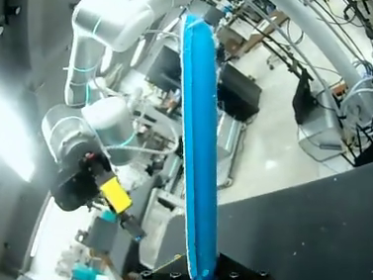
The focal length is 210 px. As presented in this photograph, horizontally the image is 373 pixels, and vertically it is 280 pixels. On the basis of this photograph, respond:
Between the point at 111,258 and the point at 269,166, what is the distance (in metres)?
1.58

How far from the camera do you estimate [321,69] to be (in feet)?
5.02

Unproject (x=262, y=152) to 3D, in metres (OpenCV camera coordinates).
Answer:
(0.655, 0.098, 1.721)

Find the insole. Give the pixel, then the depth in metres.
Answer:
(200, 155), 0.072 metres

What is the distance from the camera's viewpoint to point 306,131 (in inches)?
36.10

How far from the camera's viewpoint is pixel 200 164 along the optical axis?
7.2 cm

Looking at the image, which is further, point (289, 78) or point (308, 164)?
point (289, 78)

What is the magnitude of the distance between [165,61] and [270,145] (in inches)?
56.42

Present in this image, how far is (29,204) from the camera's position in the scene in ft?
15.03

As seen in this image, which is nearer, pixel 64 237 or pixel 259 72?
pixel 259 72

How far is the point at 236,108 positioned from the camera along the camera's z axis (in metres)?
2.27

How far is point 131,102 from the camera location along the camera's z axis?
6.496 feet

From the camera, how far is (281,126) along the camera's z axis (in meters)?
1.69

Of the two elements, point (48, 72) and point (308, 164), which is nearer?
point (308, 164)

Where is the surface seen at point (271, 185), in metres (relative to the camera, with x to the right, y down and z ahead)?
(0.611, 0.314, 1.386)

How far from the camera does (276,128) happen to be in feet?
5.72

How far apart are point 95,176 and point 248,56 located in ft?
13.72

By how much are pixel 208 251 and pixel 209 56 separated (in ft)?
0.25
